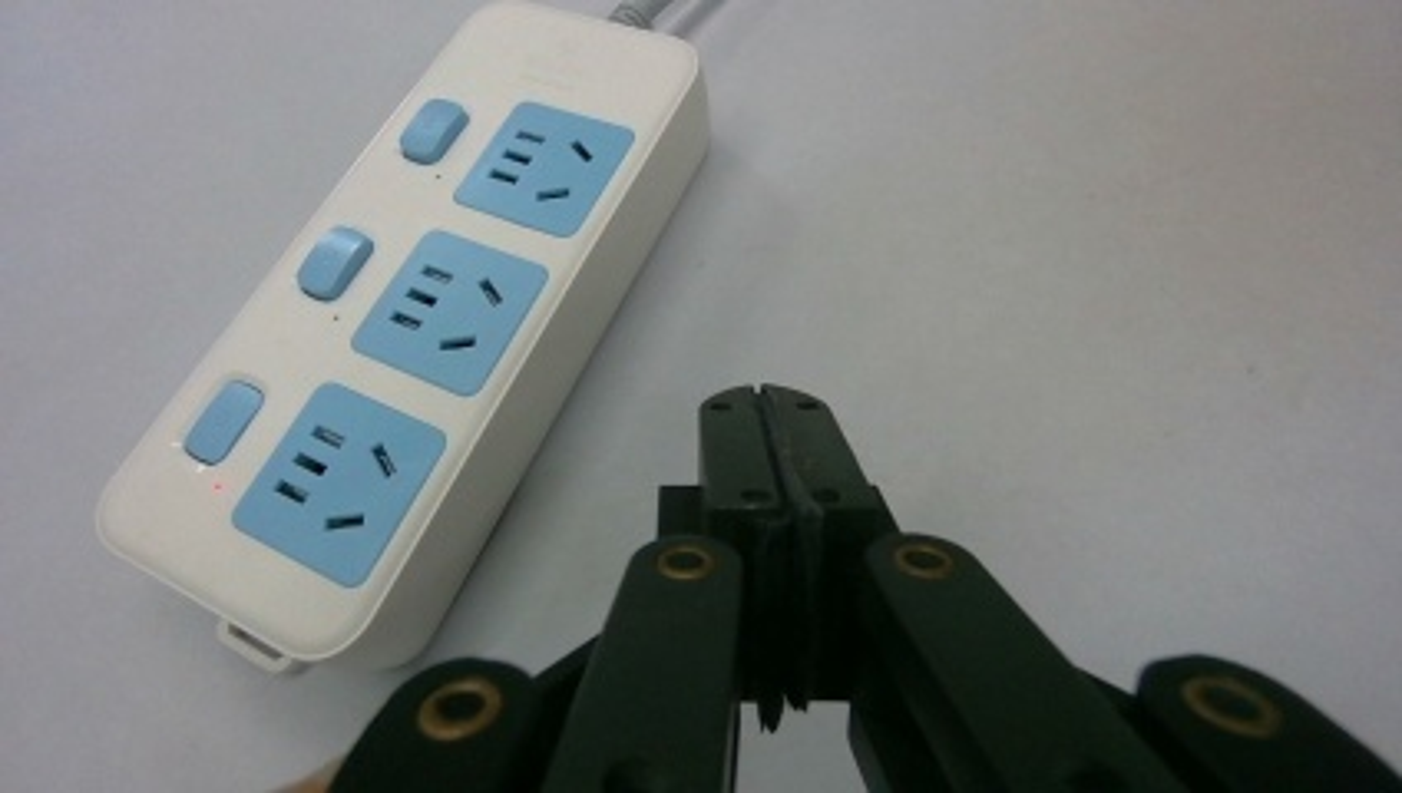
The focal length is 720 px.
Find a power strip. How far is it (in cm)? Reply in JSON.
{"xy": [312, 484], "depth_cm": 14.4}
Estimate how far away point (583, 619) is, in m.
0.156
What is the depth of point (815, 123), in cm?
20.7
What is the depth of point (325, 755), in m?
0.150
